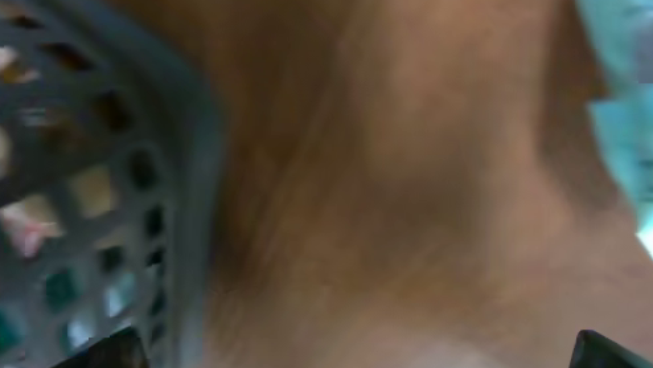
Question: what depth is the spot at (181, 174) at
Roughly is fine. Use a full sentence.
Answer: The distance between the lens and the spot at (181, 174) is 20 cm.

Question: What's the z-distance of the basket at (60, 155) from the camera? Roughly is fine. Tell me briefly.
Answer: The basket at (60, 155) sits 16 cm from the camera.

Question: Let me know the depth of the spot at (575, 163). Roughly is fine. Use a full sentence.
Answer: Along the camera's viewing axis, the spot at (575, 163) is 13 cm out.

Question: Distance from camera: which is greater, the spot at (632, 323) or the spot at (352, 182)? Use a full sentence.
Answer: Of the spot at (632, 323) and the spot at (352, 182), the camera is farther from the spot at (352, 182).

